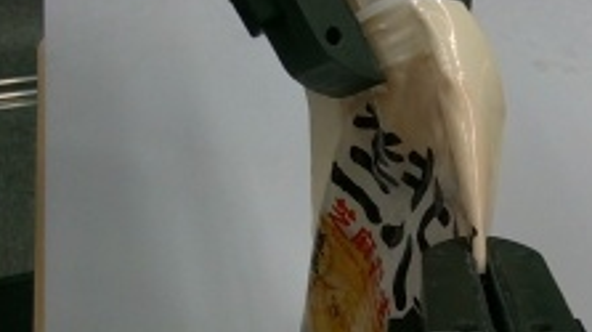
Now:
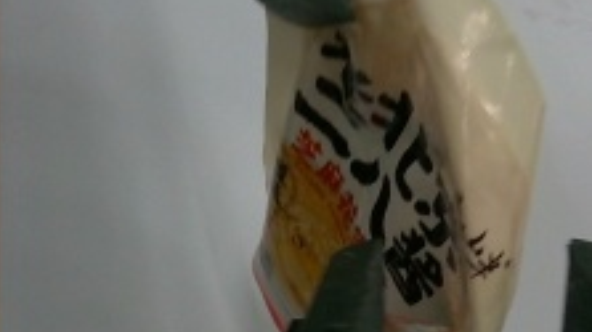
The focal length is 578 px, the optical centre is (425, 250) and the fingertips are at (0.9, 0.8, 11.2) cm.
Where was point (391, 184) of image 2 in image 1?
[413, 243]
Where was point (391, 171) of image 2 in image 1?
[414, 230]
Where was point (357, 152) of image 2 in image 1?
[387, 218]
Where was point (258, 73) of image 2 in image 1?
[302, 147]
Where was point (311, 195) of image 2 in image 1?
[346, 262]
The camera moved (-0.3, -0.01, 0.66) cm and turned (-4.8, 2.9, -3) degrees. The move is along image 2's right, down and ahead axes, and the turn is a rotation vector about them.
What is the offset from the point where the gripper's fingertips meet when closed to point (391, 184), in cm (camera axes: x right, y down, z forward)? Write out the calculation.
Match in image 1: (413, 243)
Lens distortion: small
Corrected for the turn = (413, 243) rotated by (4.8, -2.9, 3) degrees = (385, 193)
Disparity in y = 193 − 184 = 9 px, too small to triangulate
Depth ≈ 10.6 cm
Right of the camera = (x − centre x) × depth / focal length = (391 − 425) × 10.6 / 578 = -0.6 cm
Down from the camera = (y − centre y) × depth / focal length = (184 − 250) × 10.6 / 578 = -1.2 cm
From the fingertips = (right, down, depth) − fingertips = (-0.6, -1.2, 10.6) − (0.9, 0.8, 11.2) = (-1.5, -2.0, -0.6) cm
Would closing now pinch that exact spot? no
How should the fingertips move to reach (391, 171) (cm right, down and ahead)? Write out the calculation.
Match in image 1: (414, 230)
Lens distortion: small
Corrected for the turn = (414, 230) rotated by (4.8, -2.9, 3) degrees = (387, 180)
Disparity in y = 180 − 171 = 9 px, too small to triangulate
Depth ≈ 10.4 cm
Right of the camera = (x − centre x) × depth / focal length = (391 − 425) × 10.4 / 578 = -0.6 cm
Down from the camera = (y − centre y) × depth / focal length = (171 − 250) × 10.4 / 578 = -1.4 cm
From the fingertips = (right, down, depth) − fingertips = (-0.6, -1.4, 10.4) − (0.9, 0.8, 11.2) = (-1.5, -2.2, -0.8) cm
Would closing now pinch that exact spot? no
